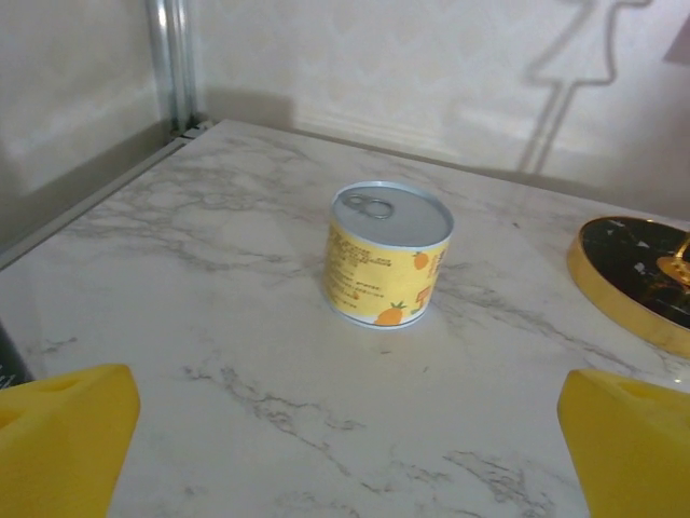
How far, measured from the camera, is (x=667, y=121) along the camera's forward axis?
15.84 inches

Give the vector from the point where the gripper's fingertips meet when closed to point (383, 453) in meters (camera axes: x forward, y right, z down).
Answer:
(0.103, 0.018, 0.063)

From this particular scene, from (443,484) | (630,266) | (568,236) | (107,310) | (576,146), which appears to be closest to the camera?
(443,484)

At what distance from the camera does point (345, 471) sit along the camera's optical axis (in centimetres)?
18.9

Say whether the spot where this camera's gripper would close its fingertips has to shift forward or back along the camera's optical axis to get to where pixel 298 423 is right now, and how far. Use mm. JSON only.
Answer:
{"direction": "forward", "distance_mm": 109}

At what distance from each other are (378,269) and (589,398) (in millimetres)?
154

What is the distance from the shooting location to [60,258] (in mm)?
274

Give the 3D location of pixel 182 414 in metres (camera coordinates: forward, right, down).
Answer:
(0.200, -0.077, 0.075)

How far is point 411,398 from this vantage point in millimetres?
223

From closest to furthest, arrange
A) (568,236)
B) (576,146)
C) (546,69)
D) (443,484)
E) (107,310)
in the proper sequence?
(443,484) → (107,310) → (568,236) → (546,69) → (576,146)

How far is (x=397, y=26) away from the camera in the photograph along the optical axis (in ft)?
1.358

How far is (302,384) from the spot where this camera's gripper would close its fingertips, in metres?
0.134

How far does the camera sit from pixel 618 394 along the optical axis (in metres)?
0.077

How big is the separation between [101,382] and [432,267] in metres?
0.188

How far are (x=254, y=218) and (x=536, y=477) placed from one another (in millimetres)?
253

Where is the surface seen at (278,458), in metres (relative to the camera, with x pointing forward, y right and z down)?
(0.190, -0.029, 0.091)

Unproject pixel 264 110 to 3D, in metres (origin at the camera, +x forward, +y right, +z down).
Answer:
(0.500, -0.094, -0.174)

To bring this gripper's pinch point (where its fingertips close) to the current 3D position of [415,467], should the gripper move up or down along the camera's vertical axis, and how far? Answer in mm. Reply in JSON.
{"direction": "down", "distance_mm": 68}

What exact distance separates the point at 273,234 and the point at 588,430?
0.265 meters

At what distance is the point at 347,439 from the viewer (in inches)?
7.91

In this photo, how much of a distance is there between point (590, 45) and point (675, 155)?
14.3cm

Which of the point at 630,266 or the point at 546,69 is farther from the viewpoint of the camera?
the point at 546,69

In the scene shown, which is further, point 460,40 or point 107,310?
point 460,40

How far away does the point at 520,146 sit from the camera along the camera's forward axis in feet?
1.480

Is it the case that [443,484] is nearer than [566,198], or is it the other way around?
[443,484]

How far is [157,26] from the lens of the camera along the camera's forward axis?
17.46 inches

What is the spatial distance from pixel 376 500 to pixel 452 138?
1.259ft
